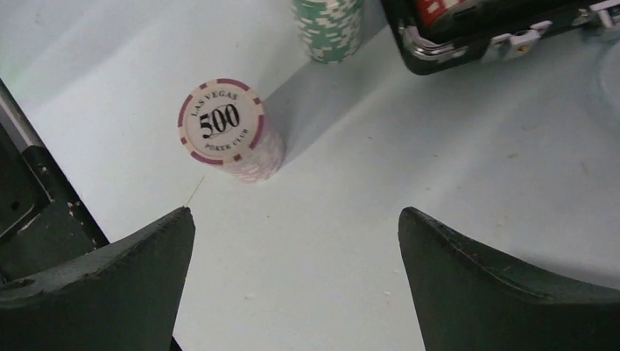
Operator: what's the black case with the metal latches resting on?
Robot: it's resting on the tabletop.
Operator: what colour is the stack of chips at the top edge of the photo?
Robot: green and white
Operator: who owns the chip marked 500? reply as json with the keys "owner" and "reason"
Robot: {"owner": null, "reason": "can't tell from the photo who owns it"}
Operator: Judging from the image, how far is point (118,148) from the worktop @ (447,189)? Report lengths in inches. Answer in a sentence.
Robot: From point (118,148) to the worktop @ (447,189) it is 8.1 inches.
